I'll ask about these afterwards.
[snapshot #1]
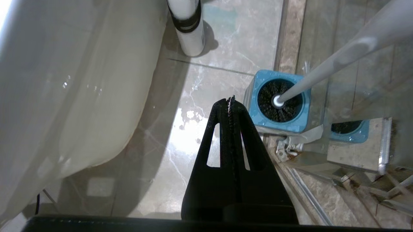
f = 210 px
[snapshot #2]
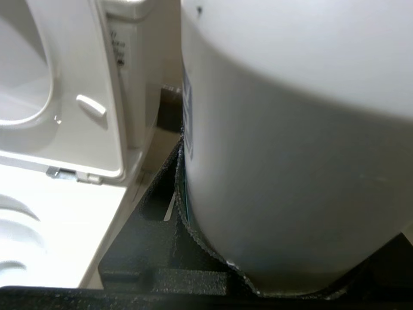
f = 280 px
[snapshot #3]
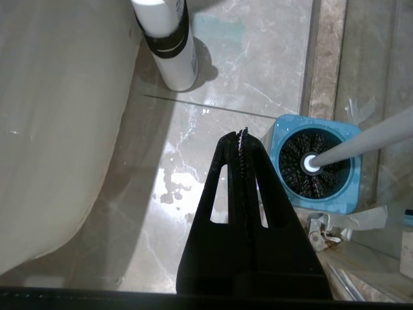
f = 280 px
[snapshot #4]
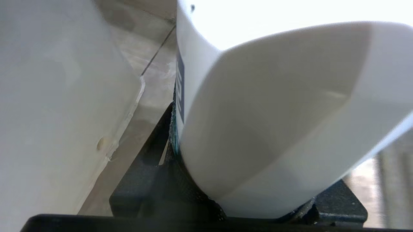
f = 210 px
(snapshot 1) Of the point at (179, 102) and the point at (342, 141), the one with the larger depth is the point at (179, 102).
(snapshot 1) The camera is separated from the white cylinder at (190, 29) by 44 cm.
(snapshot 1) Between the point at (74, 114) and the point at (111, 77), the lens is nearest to the point at (74, 114).
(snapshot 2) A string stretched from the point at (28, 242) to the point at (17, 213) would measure 7 cm.
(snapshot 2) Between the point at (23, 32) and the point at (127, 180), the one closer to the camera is the point at (23, 32).
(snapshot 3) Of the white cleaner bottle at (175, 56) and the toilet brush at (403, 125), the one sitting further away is the white cleaner bottle.
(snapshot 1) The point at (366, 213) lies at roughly 50 cm from the camera.
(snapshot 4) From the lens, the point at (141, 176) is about 8 cm away.
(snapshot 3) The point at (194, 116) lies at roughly 51 cm from the camera.
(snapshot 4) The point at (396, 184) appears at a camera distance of 30 cm.
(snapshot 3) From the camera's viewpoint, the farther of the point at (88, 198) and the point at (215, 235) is the point at (88, 198).
